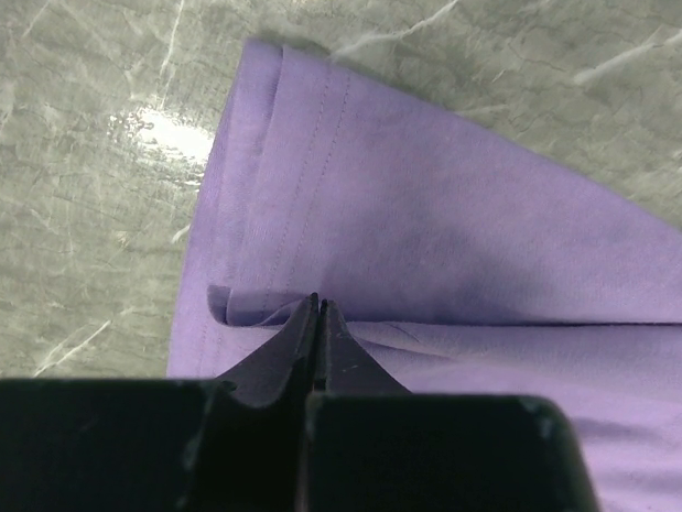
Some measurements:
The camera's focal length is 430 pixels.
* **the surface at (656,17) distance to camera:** 13 cm
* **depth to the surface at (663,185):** 16 cm
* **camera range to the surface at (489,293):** 17 cm
